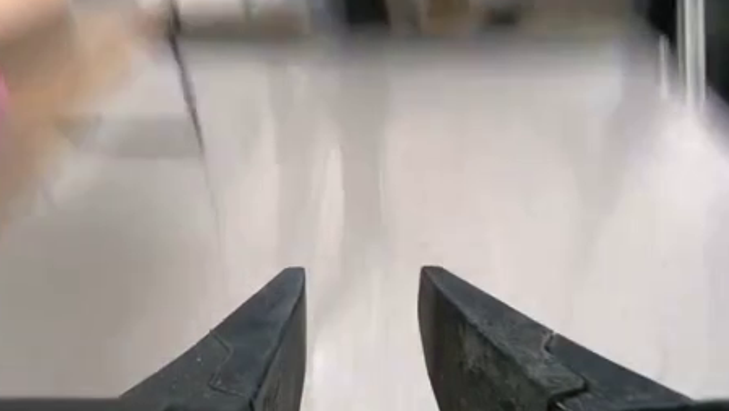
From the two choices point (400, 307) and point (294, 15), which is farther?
point (294, 15)

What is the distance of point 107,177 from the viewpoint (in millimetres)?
494

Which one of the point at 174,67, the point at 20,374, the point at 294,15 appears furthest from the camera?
the point at 294,15

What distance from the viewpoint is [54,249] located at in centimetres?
41.9

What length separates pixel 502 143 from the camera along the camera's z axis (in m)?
0.546

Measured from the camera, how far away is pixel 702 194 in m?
0.491

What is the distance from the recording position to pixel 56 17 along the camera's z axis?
0.344m

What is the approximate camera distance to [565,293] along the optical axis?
1.310 ft

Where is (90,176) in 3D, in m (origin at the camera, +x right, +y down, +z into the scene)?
(-0.271, -0.029, 0.496)

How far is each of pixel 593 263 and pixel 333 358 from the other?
21.6 cm

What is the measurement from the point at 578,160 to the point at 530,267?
16.2 centimetres

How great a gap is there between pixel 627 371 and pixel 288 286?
2.06 inches

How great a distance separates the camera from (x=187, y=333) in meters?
0.363

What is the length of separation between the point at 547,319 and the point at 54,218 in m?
0.417

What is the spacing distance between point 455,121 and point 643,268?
0.240 m

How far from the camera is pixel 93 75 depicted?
342 millimetres

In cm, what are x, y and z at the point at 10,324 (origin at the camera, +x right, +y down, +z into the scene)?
(-26.0, 8.7, 36.3)

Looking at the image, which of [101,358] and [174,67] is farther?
[174,67]

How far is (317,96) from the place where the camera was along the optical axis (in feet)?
2.017

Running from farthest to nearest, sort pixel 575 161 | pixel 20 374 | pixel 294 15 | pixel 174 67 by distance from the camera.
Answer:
pixel 294 15
pixel 174 67
pixel 575 161
pixel 20 374

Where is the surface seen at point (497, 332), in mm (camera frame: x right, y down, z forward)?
(18, 18, 75)

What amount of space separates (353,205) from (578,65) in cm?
39.2

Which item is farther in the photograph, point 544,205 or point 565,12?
point 565,12
